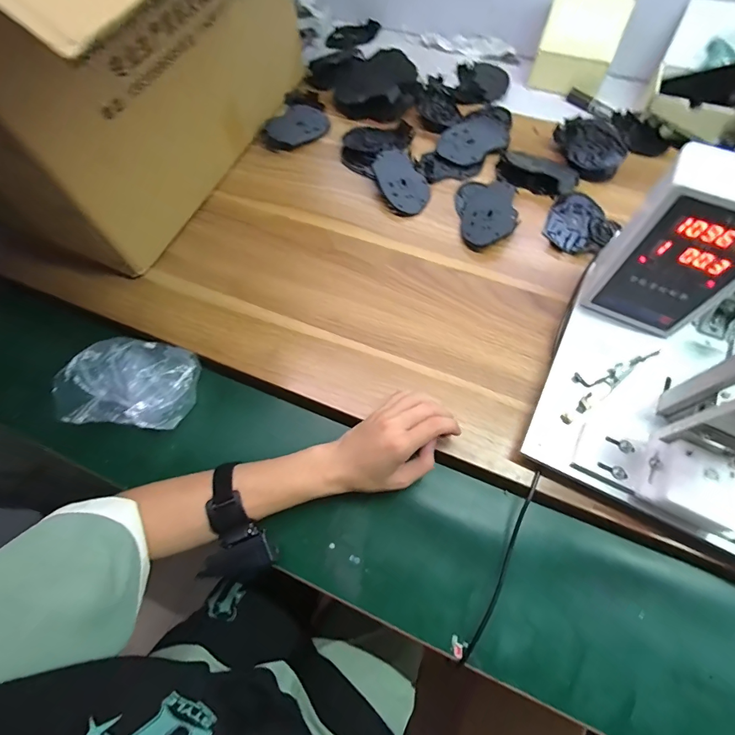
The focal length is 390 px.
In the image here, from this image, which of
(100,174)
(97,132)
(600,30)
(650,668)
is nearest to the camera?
(650,668)

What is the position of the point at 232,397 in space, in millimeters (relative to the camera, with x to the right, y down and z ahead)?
(-182, 40, 525)

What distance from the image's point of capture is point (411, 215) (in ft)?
1.922

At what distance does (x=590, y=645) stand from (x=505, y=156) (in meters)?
0.643

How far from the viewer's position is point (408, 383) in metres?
0.458

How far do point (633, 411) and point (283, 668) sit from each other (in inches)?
21.54

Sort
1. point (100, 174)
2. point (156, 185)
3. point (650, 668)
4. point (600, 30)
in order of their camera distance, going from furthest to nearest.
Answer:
point (600, 30)
point (156, 185)
point (100, 174)
point (650, 668)

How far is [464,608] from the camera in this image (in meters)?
0.404

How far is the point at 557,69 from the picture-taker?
0.687 meters

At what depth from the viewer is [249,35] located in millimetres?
558

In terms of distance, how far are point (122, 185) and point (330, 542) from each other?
1.769 ft

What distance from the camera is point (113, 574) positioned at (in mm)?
331

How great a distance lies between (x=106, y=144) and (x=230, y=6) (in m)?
0.247

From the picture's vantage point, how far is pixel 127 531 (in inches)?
14.23

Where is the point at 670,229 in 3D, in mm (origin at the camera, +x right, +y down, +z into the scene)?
(277, -126, 357)

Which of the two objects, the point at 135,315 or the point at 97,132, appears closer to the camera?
the point at 97,132

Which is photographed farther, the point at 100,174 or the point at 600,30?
the point at 600,30

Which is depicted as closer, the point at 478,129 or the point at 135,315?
the point at 135,315

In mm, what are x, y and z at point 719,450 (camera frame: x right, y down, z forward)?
(337, 79, 374)

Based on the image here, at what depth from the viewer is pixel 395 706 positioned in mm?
515

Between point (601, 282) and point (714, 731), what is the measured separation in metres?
0.443

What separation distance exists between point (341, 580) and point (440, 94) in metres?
0.772

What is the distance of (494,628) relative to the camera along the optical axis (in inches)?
15.29
